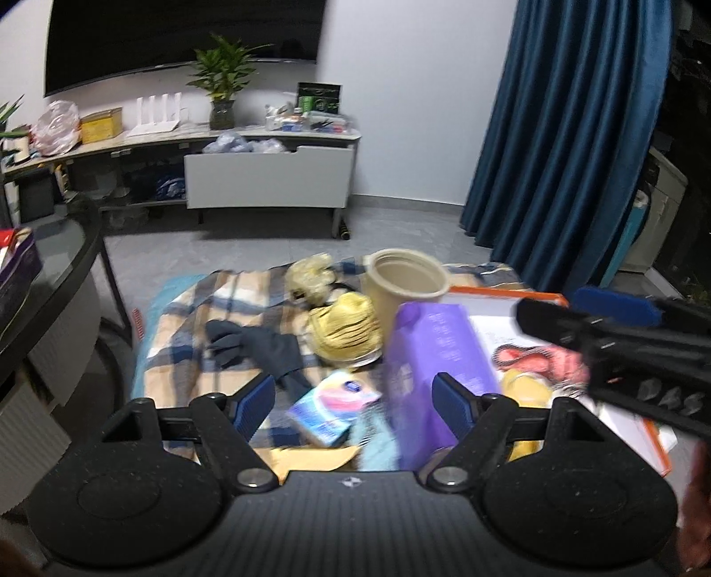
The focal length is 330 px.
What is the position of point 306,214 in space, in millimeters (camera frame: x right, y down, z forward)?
(-237, -435, 1593)

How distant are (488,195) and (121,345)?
1.695m

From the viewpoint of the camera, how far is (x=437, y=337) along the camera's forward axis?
27.4 cm

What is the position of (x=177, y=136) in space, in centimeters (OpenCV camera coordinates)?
(-68.3, -63.7, 102.6)

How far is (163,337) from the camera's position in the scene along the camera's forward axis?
0.337m

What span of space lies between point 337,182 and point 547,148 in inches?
35.30

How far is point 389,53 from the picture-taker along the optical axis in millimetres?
1255

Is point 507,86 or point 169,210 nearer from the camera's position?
point 507,86

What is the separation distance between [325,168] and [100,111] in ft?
4.035

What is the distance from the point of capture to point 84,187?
1.041 meters

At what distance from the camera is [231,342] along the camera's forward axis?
0.331m

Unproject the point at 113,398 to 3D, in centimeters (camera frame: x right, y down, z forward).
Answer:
(-59.4, 23.7, 63.3)

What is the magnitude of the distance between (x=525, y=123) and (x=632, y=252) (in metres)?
1.426

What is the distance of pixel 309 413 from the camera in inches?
11.08

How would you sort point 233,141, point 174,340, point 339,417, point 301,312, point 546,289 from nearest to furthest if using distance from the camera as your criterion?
point 339,417 → point 174,340 → point 301,312 → point 233,141 → point 546,289

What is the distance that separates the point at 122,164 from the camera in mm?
1056

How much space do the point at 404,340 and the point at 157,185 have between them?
134.3cm

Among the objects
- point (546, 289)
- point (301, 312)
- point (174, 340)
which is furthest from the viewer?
point (546, 289)

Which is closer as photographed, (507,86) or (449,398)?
(449,398)

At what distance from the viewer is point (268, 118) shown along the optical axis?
1.129 m

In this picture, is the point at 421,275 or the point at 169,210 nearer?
the point at 421,275

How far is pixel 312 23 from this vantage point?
1058 millimetres

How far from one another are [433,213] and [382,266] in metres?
1.626
